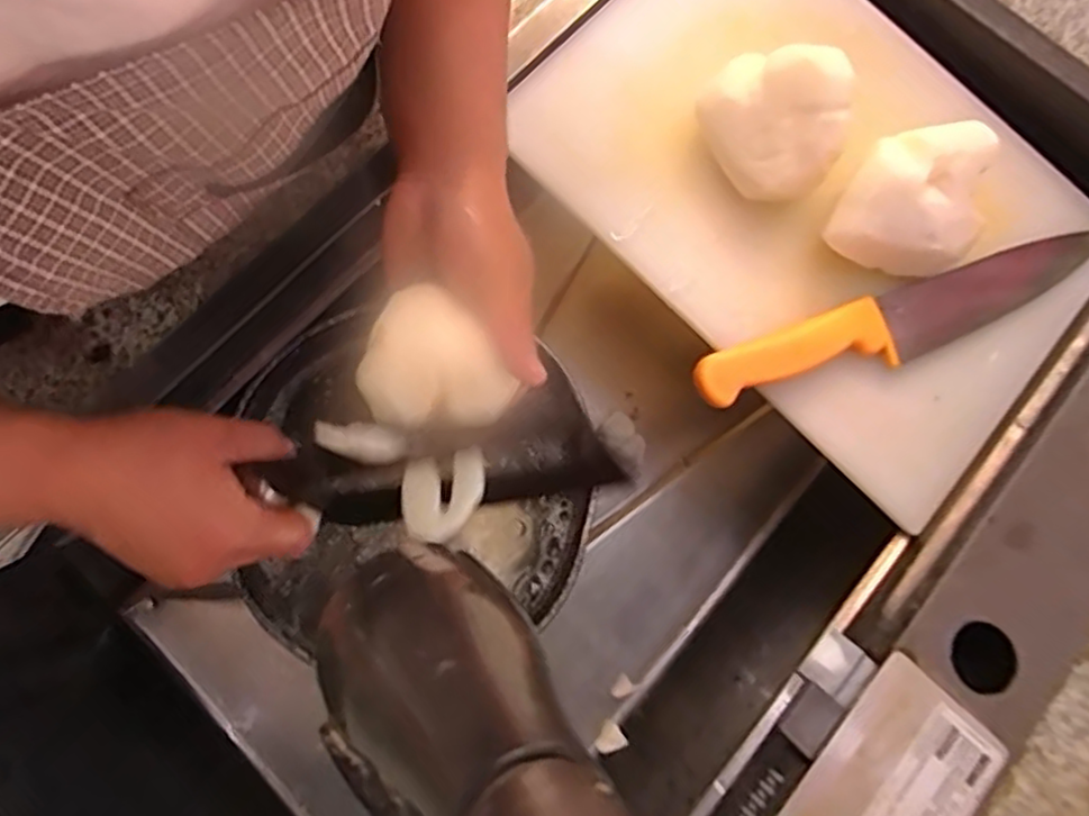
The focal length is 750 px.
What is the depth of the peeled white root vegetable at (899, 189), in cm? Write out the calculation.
Opposite edges: (826, 222), (982, 222)
Real size ≈ 9.7 cm
Size in pixels = 982 - 826 = 156 px
Distance = focal length * real size / size in pixels = 750 * 9.7 / 156 = 46.6 cm
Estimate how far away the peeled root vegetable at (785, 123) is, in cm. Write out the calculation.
Opposite edges: (696, 118), (851, 118)
Real size ≈ 9.6 cm
Size in pixels = 851 - 696 = 155 px
Distance = focal length * real size / size in pixels = 750 * 9.6 / 155 = 46.5 cm
